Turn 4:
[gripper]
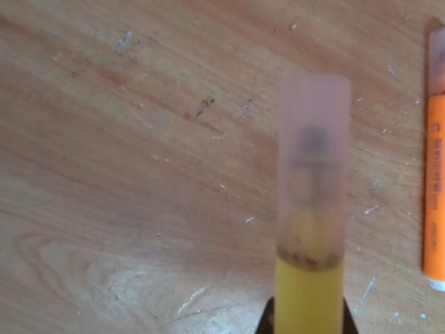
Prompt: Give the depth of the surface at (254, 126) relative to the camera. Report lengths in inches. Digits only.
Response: 5.9

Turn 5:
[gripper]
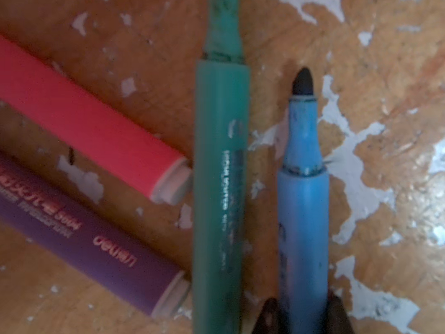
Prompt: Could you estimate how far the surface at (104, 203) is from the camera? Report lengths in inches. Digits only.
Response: 4.6

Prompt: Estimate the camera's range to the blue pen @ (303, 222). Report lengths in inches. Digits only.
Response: 2.9

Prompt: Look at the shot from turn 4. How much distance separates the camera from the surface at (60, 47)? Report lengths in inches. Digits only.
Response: 6.4

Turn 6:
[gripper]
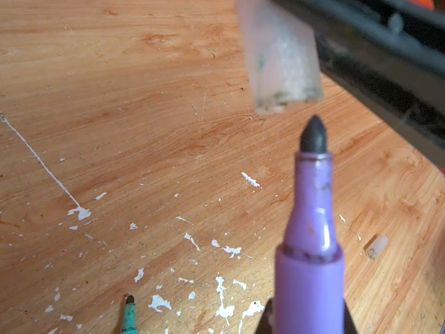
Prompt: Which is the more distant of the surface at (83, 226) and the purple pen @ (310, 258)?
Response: surface at (83, 226)

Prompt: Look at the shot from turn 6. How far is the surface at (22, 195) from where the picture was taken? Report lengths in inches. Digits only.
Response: 12.2

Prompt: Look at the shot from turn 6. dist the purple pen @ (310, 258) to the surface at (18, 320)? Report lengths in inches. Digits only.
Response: 10.8

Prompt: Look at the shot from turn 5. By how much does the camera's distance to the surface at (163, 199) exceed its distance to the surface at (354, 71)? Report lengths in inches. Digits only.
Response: 0.8

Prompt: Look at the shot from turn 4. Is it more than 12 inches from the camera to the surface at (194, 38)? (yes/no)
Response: no

